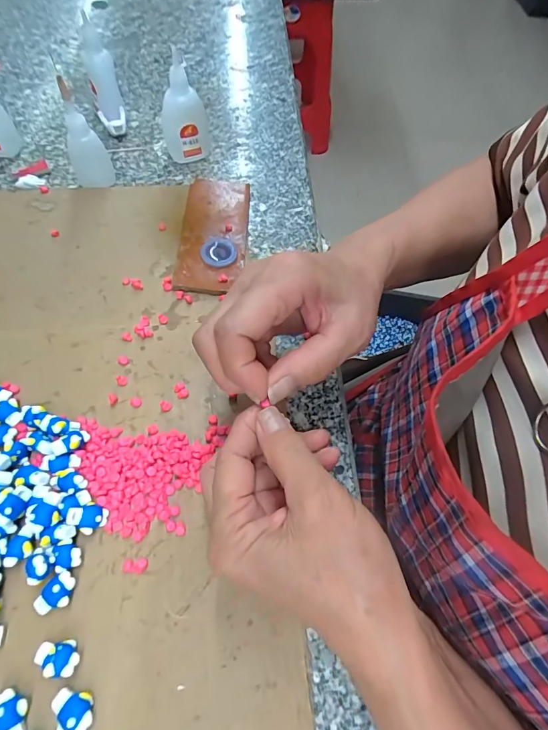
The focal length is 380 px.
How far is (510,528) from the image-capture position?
0.16 meters

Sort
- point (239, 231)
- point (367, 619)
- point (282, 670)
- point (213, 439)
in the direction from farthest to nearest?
point (239, 231) > point (213, 439) > point (282, 670) > point (367, 619)

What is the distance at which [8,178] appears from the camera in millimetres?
378

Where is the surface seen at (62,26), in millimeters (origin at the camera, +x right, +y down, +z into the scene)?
(-288, -461, 530)

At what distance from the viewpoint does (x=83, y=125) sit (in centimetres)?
33.3

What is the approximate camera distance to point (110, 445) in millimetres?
249

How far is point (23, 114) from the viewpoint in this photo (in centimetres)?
43.1

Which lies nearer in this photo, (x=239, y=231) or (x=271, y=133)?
(x=239, y=231)

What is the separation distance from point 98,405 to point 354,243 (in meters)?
0.20

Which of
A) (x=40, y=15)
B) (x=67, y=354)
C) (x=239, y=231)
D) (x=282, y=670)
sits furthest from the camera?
(x=40, y=15)

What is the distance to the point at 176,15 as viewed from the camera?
0.58 meters

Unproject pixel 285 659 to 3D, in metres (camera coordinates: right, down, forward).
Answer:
(0.006, 0.160, 0.203)

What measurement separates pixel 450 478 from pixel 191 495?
0.16m

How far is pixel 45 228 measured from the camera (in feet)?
1.12

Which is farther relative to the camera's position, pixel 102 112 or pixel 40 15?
pixel 40 15

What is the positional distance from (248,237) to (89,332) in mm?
164

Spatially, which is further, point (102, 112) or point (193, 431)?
point (102, 112)

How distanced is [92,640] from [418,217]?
34.0cm

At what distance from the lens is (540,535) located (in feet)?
0.50

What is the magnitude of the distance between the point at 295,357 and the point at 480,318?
0.340 feet

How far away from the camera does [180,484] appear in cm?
24.2

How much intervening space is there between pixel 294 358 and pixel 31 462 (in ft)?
0.60

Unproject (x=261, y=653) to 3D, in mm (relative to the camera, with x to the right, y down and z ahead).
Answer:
(-7, 157, 203)
